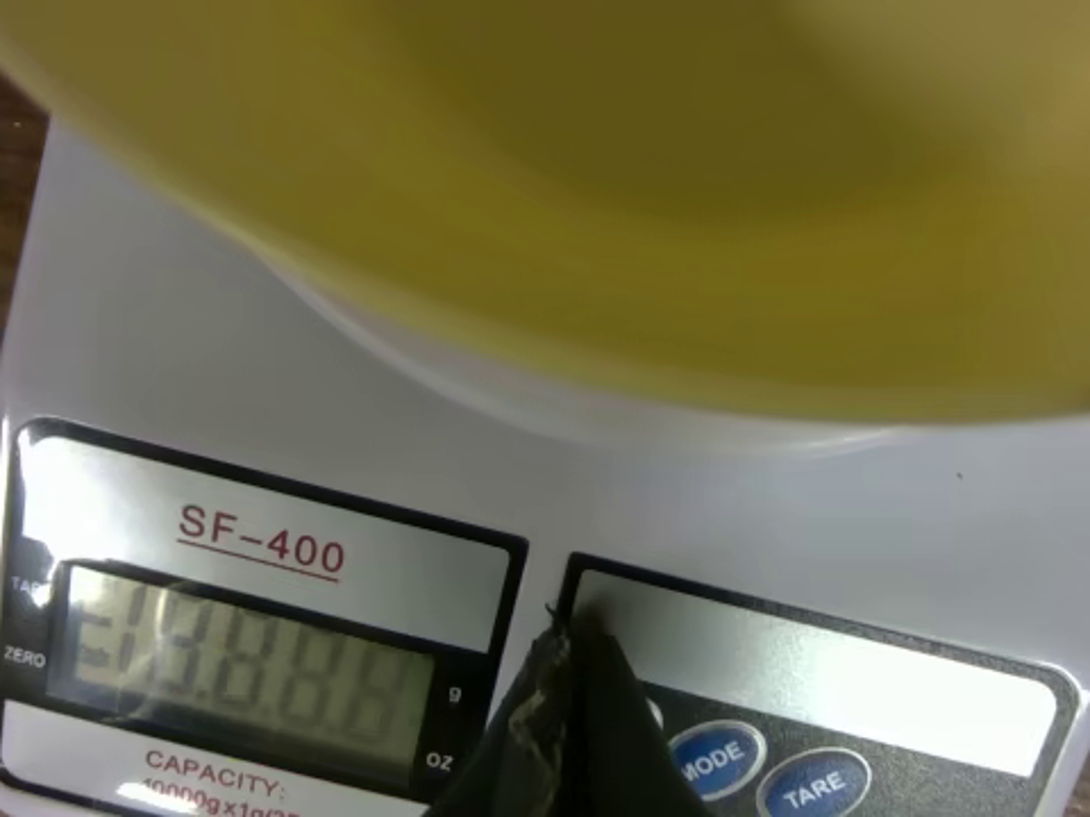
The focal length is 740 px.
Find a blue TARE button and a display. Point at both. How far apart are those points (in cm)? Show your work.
Blue TARE button: pixel (834, 770), depth ~ 9.8 cm
Display: pixel (214, 668), depth ~ 10.1 cm
Difference in the image plane ~ 8.5 cm
Depth difference = 10.1 - 9.8 = 0.3 cm
Straight-line distance = sqrt(difference in the image plane**2 + depth difference**2) = sqrt(8.5**2 + 0.3**2) = 8.5 cm
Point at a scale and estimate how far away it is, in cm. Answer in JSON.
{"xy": [284, 543], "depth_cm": 9.7}
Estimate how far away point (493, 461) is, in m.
0.094
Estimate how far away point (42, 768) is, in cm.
10.5
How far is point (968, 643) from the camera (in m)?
0.095
